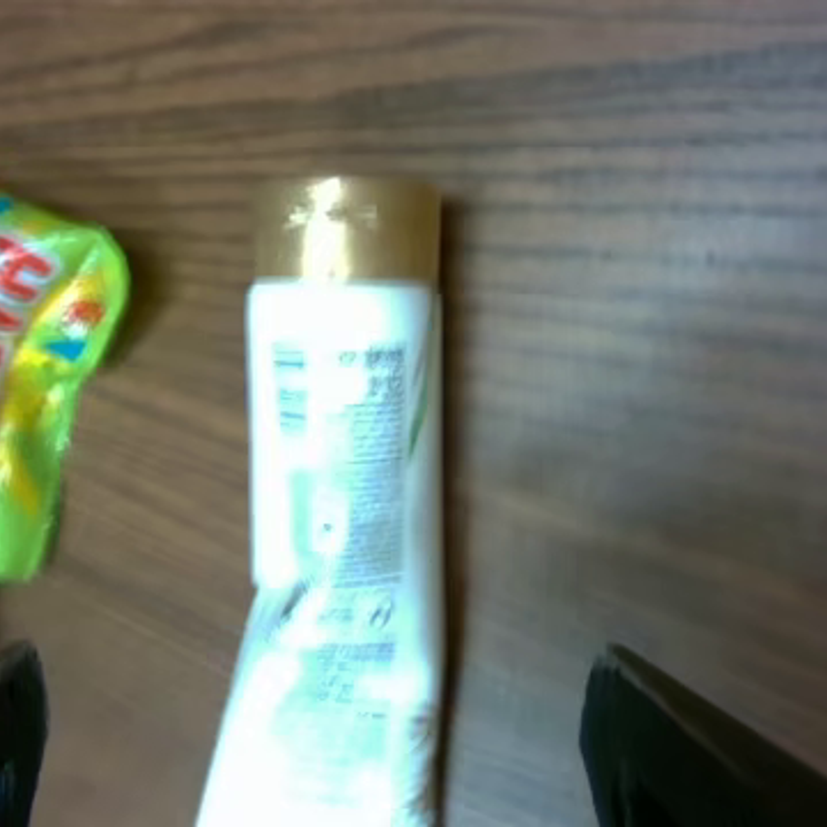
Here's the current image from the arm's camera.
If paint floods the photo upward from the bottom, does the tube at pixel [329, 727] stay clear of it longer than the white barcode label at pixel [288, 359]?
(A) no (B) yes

A

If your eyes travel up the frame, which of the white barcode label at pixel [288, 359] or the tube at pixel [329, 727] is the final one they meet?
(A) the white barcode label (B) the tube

A

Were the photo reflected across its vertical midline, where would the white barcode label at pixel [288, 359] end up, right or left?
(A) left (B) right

B

